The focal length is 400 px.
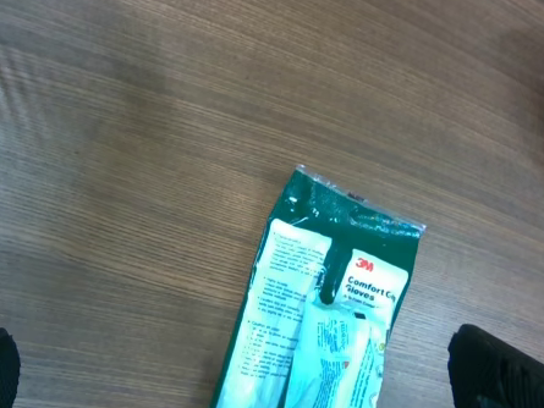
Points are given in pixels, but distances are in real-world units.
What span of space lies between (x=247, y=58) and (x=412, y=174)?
17.6 centimetres

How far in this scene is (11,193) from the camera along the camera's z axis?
0.252 meters

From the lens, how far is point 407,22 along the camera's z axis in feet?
1.226

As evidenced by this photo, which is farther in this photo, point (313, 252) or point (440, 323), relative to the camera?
point (440, 323)

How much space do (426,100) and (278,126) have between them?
0.489ft

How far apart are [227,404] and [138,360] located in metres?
0.070

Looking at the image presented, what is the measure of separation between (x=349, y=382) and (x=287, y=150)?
178 millimetres

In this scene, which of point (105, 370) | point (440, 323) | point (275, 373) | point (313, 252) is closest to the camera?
point (105, 370)

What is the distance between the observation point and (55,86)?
0.267 meters

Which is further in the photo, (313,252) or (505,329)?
(505,329)

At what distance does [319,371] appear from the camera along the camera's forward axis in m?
0.278

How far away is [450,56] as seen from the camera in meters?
0.388

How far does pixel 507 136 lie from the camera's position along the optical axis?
406 mm

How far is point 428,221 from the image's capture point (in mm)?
365

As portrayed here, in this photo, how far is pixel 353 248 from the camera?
32.4cm

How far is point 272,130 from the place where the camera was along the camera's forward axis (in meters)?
0.320

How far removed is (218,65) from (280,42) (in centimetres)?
5.8

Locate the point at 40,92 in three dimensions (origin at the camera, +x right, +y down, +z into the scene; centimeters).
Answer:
(-16.0, -7.7, 26.3)

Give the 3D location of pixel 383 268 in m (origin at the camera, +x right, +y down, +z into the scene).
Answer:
(0.090, 0.053, 0.331)

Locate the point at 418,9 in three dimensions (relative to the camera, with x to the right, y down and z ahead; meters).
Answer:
(0.135, -0.181, 0.379)

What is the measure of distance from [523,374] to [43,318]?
27.2 cm

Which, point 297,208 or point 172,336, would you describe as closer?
point 172,336

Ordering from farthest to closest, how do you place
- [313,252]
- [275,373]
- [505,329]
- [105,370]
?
[505,329] > [313,252] > [275,373] > [105,370]
